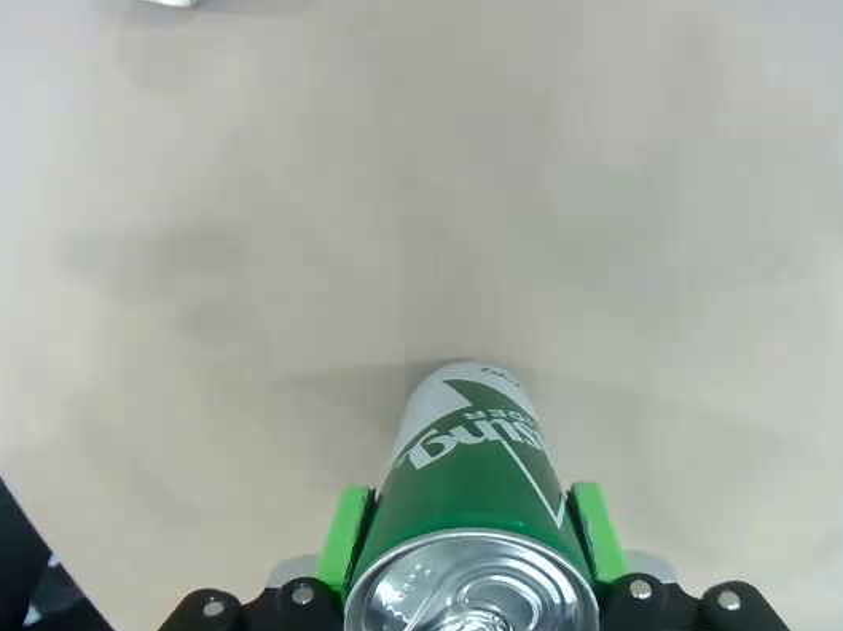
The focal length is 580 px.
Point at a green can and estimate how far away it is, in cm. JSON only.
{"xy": [470, 606], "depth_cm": 10.5}
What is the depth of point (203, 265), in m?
0.220
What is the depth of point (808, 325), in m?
0.217
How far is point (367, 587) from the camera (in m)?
0.106
